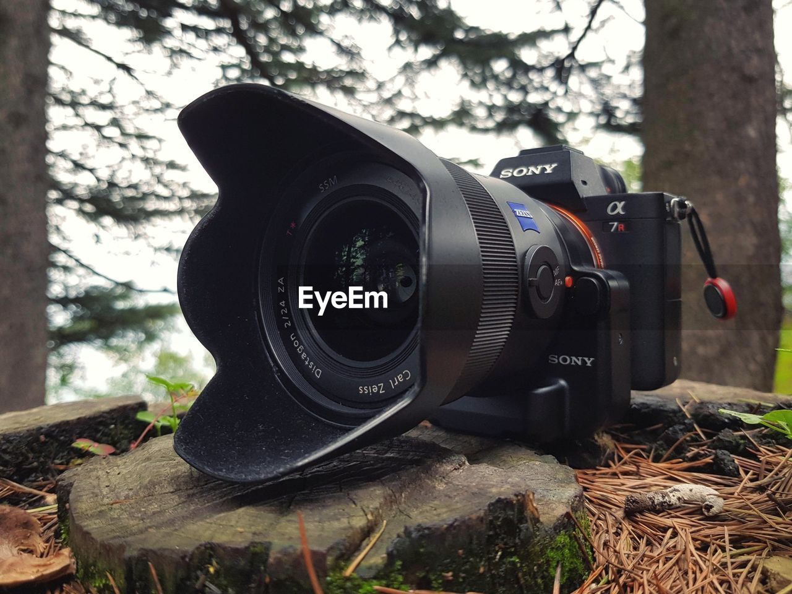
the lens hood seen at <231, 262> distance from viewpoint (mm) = 283
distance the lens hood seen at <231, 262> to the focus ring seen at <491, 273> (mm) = 83
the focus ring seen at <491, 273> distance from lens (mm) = 252
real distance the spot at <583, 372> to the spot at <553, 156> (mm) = 81
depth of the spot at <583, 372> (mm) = 306
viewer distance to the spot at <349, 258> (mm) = 275
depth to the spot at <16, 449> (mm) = 300
